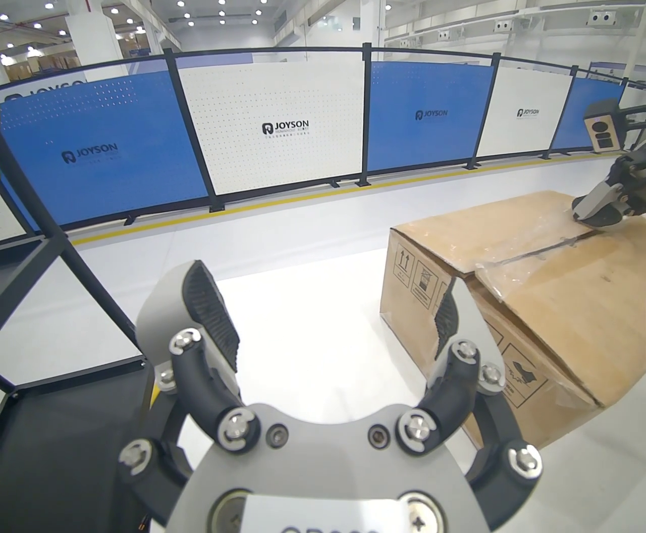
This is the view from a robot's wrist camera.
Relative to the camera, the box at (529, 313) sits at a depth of 18 cm.
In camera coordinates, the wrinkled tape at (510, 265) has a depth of 21 cm.
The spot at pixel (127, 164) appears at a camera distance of 179 cm.
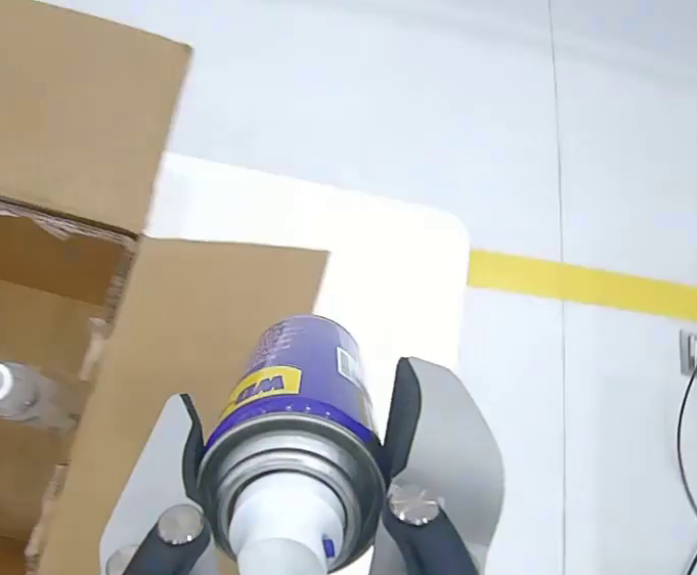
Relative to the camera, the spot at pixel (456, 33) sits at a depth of 156 cm.
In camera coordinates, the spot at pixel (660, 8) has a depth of 179 cm.
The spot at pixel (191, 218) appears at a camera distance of 48 cm.
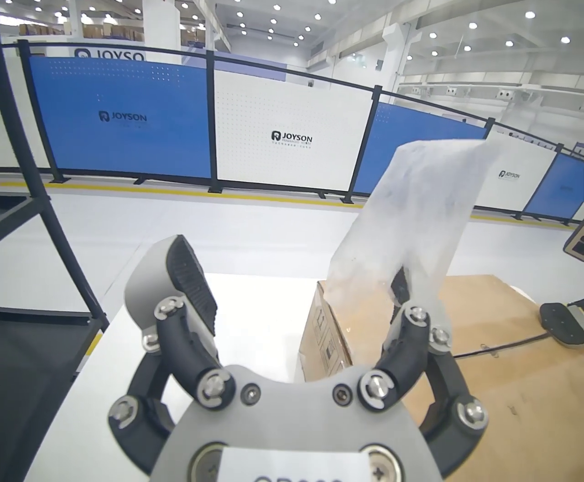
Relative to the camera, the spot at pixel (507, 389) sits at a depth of 18 cm.
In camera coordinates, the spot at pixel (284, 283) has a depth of 49 cm.
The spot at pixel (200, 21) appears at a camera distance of 410 cm.
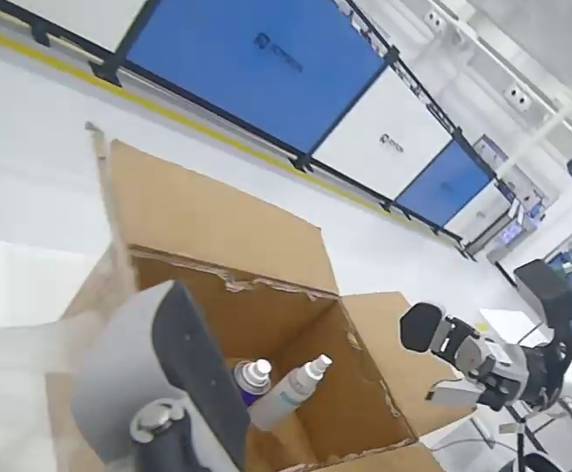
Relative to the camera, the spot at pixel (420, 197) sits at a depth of 450 cm.
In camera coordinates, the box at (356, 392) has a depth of 52 cm.
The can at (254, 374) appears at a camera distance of 45 cm.
